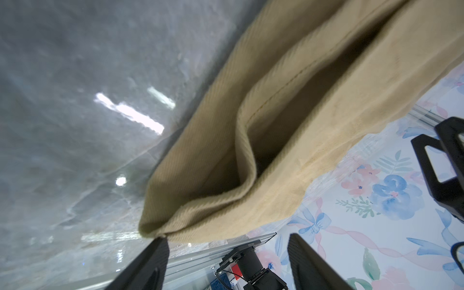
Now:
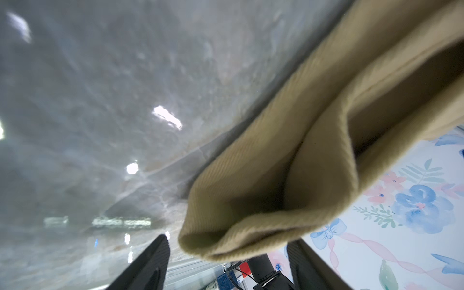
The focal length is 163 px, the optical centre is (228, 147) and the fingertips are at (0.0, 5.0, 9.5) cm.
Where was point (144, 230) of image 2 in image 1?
[113, 226]
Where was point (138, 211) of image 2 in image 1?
[103, 207]
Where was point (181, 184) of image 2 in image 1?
[139, 182]
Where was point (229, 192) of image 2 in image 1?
[183, 187]
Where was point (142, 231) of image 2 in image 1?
[112, 228]
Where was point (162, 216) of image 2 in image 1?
[128, 213]
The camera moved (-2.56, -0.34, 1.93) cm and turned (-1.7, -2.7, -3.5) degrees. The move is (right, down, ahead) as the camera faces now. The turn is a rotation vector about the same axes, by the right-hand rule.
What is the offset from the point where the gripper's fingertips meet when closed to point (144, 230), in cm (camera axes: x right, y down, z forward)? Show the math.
Same point in image 1: (113, 226)
Lens distortion: small
Corrected for the turn = (113, 226) rotated by (1.7, 2.7, 3.5) degrees = (121, 211)
Shift in x = 121 - 144 = -23 px
Pixels from centre = 121 - 228 = -107 px
Depth = (focal length * move right - pixels from centre * move ahead) / shift = (163 * (-2.56) - (-107) * 1.93) / (-23) = (-417.28 - (-206.51)) / (-23) = -210.77 / (-23) = 9.2 cm
Right of the camera ~ -4.7 cm
Down from the camera ~ 4.4 cm
Offset = (right, down, depth) - fingertips = (-4.7, 4.4, 9.2) - (0.0, 5.0, 9.5) = (-4.7, -0.6, -0.3) cm
Would closing now pinch that exact spot? maybe
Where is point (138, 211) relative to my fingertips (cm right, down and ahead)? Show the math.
Same point in image 1: (103, 207)
Lens distortion: small
Corrected for the turn = (103, 207) rotated by (1.7, 2.7, 3.5) degrees = (113, 192)
Shift in x = 113 - 138 = -25 px
Pixels from centre = 113 - 228 = -115 px
Depth = (focal length * move right - pixels from centre * move ahead) / shift = (163 * (-2.56) - (-115) * 1.93) / (-25) = (-417.28 - (-221.95)) / (-25) = -195.33 / (-25) = 7.8 cm
Right of the camera ~ -4.3 cm
Down from the camera ~ 2.8 cm
Offset = (right, down, depth) - fingertips = (-4.3, 2.8, 7.8) - (0.0, 5.0, 9.5) = (-4.3, -2.2, -1.7) cm
Would closing now pinch that exact spot? no
